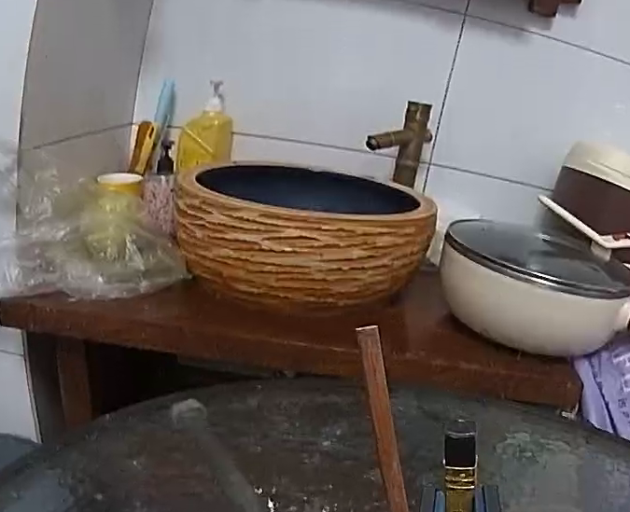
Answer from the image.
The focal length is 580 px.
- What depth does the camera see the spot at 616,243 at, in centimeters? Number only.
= 71.7
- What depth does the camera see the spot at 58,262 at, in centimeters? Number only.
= 74.0
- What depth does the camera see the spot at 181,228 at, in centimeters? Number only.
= 77.1
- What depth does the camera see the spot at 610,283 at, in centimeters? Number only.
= 68.2
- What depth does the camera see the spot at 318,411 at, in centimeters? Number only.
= 54.7
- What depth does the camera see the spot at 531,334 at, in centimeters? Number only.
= 68.1
